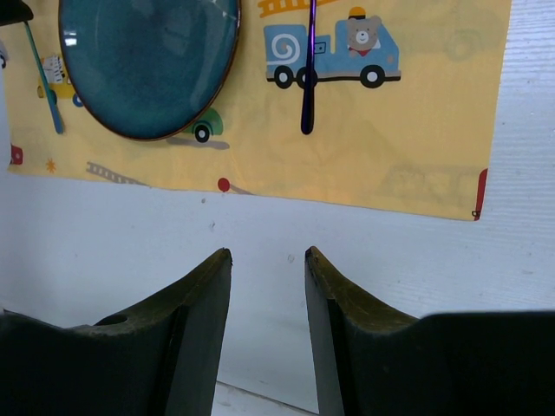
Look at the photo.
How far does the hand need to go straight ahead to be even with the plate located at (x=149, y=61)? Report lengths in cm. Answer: 25.2 cm
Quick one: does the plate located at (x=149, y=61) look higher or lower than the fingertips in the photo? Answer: Higher
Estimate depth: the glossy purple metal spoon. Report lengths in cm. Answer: 29.5 cm
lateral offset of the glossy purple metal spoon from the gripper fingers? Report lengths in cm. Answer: Right by 3.0 cm
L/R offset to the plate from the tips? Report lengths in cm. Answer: Left by 12.3 cm
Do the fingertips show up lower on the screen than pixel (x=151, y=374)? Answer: No
